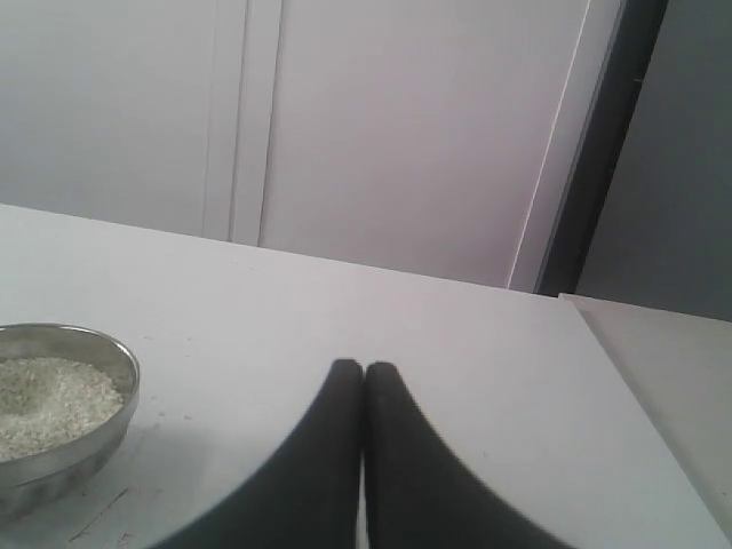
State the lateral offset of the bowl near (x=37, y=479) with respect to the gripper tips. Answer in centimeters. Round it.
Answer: Looks like 18 centimeters left.
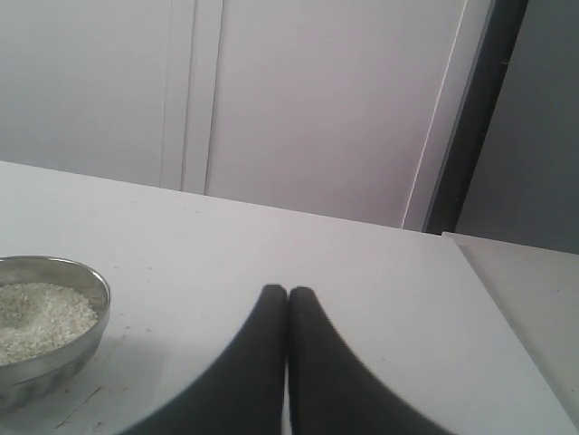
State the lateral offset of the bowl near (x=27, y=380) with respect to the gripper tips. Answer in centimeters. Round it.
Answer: Looks like 18 centimeters left.
